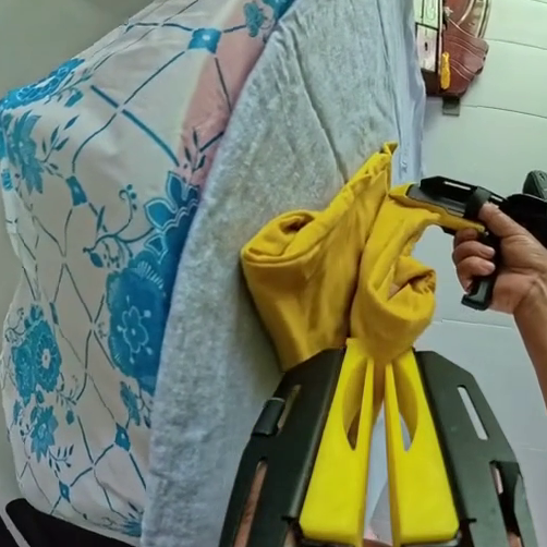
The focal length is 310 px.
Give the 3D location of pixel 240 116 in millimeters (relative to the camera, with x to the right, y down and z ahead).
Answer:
(-25, -94, 182)

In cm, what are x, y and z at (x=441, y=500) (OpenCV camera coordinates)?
(3.5, 5.0, 4.8)

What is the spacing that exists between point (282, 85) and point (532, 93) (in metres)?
1.807

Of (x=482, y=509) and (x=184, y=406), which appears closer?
(x=482, y=509)

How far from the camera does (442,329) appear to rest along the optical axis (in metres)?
1.258

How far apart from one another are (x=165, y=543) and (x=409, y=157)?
84.9 cm

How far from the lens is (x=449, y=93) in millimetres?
1303

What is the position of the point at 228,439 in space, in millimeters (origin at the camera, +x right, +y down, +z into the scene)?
(-37, 111, 196)

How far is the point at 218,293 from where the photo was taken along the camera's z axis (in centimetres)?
18.5

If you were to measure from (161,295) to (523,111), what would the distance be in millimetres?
1837

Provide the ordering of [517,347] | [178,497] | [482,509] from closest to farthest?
[482,509]
[178,497]
[517,347]

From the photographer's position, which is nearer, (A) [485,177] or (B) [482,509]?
(B) [482,509]

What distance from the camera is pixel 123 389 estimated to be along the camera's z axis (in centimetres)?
19.0

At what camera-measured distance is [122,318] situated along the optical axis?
0.173 m

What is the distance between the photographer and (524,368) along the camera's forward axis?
1037 millimetres

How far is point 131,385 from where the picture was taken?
0.589 ft

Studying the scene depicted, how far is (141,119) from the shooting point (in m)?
0.157

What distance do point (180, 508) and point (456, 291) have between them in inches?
55.31

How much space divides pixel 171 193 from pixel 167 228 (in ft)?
0.058

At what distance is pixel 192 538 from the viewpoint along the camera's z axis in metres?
0.162

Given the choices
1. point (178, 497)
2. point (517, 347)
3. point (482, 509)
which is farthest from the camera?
point (517, 347)

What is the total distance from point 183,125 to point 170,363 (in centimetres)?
12.2

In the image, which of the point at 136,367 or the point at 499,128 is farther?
the point at 499,128
